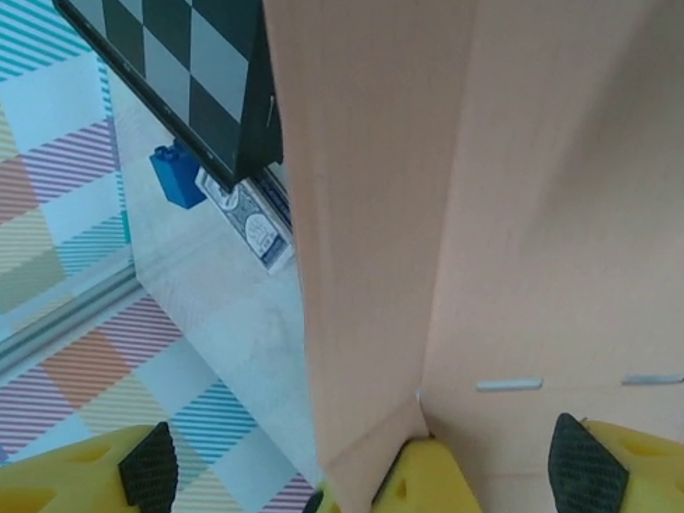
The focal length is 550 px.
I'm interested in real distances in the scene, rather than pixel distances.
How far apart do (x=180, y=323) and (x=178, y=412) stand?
131mm

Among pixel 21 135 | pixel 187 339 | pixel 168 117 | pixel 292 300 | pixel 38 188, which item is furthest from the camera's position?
pixel 187 339

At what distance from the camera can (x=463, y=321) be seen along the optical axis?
14.5 cm

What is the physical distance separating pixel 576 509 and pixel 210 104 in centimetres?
25.1

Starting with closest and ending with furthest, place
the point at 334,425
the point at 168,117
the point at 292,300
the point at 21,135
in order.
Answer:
the point at 334,425 → the point at 168,117 → the point at 292,300 → the point at 21,135

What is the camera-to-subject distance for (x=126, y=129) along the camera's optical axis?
0.503 meters

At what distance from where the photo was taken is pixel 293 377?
538 mm

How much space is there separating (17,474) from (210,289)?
1.684ft

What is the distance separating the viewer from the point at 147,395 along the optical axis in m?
0.778

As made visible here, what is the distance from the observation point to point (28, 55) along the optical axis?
44.0 cm

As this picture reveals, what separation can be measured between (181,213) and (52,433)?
411 mm

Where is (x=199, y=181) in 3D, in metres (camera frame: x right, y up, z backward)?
(-0.101, 0.054, -0.394)

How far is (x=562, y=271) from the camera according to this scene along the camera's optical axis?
5.30 inches

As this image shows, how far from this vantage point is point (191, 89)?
0.938 ft

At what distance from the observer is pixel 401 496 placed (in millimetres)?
157

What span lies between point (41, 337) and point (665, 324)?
0.796 metres

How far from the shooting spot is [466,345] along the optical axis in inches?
5.96

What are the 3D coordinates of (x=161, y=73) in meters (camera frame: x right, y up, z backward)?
(-0.099, 0.100, -0.301)

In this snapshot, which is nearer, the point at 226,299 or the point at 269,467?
the point at 226,299

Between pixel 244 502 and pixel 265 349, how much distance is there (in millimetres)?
305

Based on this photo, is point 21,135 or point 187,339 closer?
point 21,135

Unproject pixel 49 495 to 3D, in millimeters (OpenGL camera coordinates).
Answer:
(-36, -30, -69)

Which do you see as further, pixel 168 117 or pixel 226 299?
pixel 226 299
